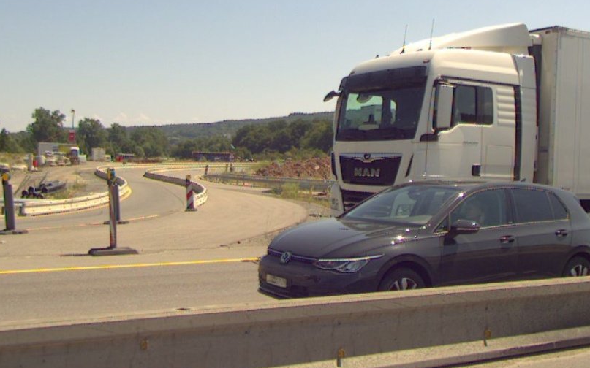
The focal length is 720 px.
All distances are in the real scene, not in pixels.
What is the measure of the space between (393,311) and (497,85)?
7.28 metres

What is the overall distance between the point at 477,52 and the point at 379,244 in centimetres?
589

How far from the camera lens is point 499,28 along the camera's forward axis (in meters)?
12.2

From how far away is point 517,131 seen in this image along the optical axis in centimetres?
1206

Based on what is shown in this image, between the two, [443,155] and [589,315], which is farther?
[443,155]

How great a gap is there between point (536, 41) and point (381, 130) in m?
3.22

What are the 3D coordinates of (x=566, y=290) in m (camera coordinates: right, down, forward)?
(2.45, 0.93, 6.62)

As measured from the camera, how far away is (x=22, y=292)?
827cm

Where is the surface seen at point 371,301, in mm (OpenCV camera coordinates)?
(564, 838, 5386)

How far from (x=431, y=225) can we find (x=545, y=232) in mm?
1674

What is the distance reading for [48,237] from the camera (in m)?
14.8

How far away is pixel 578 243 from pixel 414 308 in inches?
141

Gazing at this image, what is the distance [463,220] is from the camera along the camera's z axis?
285 inches

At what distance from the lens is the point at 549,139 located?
12531 mm

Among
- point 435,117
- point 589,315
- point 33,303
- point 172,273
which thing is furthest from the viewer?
point 435,117

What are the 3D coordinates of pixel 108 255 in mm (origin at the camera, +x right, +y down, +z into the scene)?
(-3089, 1131, 11787)

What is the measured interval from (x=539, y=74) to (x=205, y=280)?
693 cm

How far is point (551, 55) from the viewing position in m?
12.5

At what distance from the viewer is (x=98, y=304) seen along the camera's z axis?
7.63 metres

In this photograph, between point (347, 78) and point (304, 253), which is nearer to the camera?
point (304, 253)

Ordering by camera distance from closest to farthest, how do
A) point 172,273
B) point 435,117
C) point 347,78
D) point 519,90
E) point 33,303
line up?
point 33,303 < point 172,273 < point 435,117 < point 519,90 < point 347,78

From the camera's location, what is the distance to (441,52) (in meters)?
11.3

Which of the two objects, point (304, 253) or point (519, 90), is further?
point (519, 90)
